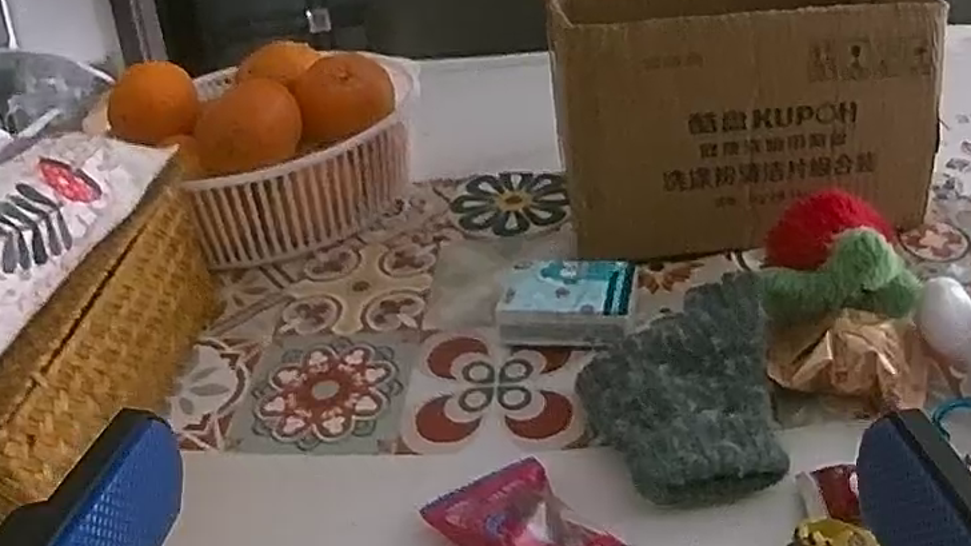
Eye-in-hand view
Suppose a life-size photo of the green knitted cloth @ <679, 398> is scaled to the real-world size of the brown cardboard box @ <716, 91>. Does it get reduced?

no

If air were blown at the green knitted cloth @ <679, 398> from the photo's middle outward, which way would the green knitted cloth @ <679, 398> be pushed, left or right?

right

In a left-to-right mirrored copy of this picture, which half holds the green knitted cloth @ <679, 398>: left or right?

left

On a crowded shelf, which would be easier to squeeze into a gap, the brown cardboard box @ <716, 91> or the green knitted cloth @ <679, 398>?

the green knitted cloth

